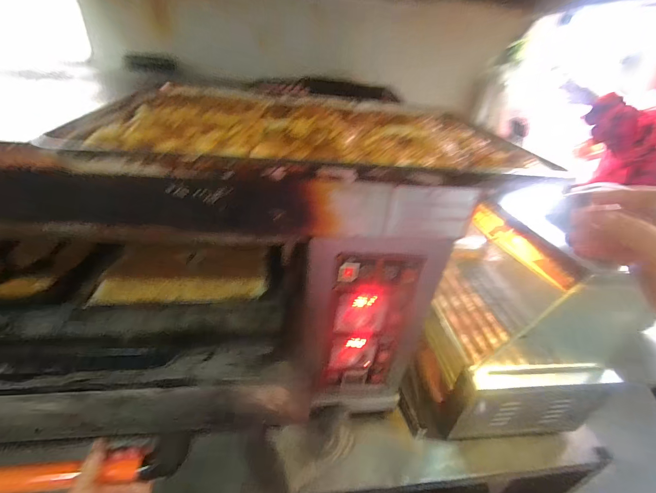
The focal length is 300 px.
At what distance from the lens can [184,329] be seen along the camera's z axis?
2.136 feet

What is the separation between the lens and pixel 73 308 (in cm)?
62.6

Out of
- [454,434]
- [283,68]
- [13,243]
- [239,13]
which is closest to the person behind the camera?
[454,434]

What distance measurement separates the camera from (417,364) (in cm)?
83.8

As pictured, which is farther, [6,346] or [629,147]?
[629,147]

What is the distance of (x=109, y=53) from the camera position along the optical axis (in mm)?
1126

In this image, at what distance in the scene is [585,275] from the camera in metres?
0.521

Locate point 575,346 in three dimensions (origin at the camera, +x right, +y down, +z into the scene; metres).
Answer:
(0.570, 0.229, 0.699)

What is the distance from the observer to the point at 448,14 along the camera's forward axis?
45.64 inches

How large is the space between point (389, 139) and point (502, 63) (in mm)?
1015

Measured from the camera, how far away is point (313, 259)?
0.490 meters

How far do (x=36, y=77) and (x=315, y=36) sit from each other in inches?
37.63

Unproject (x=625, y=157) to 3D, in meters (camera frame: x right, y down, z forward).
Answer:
(0.930, -0.279, 0.950)

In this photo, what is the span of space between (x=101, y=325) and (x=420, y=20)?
1.461 meters

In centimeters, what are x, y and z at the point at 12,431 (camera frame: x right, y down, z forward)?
(-34.9, 20.4, 33.6)

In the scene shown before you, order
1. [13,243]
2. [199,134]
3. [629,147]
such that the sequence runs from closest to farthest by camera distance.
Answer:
[199,134]
[13,243]
[629,147]

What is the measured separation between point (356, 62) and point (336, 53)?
0.096 meters

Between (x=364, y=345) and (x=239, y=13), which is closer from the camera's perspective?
(x=364, y=345)

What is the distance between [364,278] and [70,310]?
1.983ft

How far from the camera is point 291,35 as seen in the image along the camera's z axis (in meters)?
1.241

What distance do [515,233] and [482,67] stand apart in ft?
2.896

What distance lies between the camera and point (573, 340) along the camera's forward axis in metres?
0.699

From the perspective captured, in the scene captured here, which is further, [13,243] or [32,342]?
[13,243]
